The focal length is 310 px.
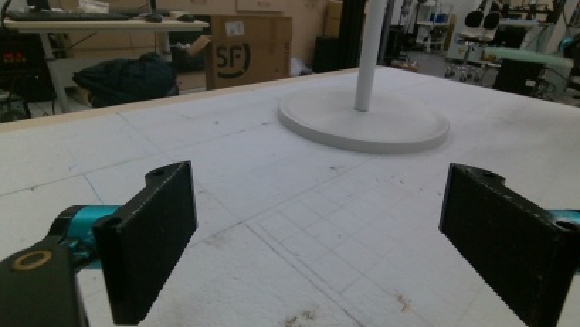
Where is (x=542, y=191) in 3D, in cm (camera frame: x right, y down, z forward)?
(22.0, 2.5, 26.8)

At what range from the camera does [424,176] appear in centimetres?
27.8

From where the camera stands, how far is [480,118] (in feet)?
1.426

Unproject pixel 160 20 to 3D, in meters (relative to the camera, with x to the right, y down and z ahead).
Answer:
(-0.633, -0.702, 1.495)

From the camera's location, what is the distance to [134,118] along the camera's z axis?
1.186 feet

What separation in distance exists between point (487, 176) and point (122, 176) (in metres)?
0.252

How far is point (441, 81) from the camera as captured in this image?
0.640 meters

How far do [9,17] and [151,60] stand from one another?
60.9cm

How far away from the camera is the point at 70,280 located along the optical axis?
5.1cm

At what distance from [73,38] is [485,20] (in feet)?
11.474

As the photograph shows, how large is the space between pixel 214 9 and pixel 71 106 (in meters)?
1.426

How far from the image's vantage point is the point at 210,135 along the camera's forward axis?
331 mm

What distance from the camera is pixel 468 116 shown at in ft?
1.445

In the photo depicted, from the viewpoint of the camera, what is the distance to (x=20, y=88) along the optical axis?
2.089 metres

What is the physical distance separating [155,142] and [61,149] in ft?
0.268

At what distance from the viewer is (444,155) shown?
0.321 metres

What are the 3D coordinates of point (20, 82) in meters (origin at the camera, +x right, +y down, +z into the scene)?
(-1.842, -0.552, 2.075)

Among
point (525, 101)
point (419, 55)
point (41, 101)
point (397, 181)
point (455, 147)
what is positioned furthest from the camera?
point (419, 55)

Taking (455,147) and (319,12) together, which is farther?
(319,12)

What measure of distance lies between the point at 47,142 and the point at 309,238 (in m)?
0.276

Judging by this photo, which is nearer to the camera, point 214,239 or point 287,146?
point 214,239

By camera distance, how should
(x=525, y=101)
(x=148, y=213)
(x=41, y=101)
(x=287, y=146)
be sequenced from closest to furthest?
1. (x=148, y=213)
2. (x=287, y=146)
3. (x=525, y=101)
4. (x=41, y=101)

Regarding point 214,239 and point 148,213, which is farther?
point 214,239
